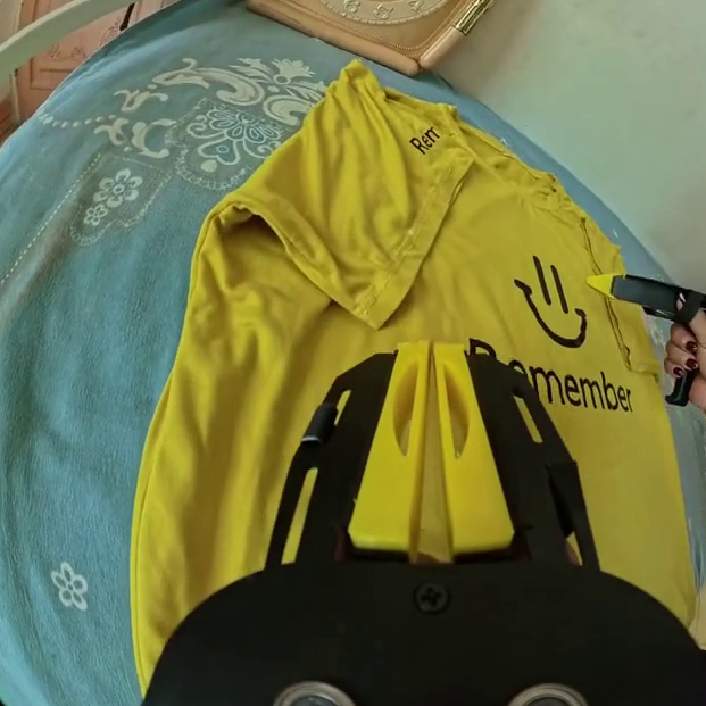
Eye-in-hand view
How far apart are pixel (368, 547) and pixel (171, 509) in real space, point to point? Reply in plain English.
The actual distance between pixel (368, 547) and pixel (171, 509) is close to 5.4in.

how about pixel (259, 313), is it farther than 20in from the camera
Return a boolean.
False

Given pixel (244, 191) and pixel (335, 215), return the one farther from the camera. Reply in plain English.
Given pixel (244, 191) and pixel (335, 215), the farther one from the lens is pixel (335, 215).

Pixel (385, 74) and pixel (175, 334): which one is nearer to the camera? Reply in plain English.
Comparing how far pixel (385, 74) and pixel (175, 334) are from the camera, the nearer is pixel (175, 334).

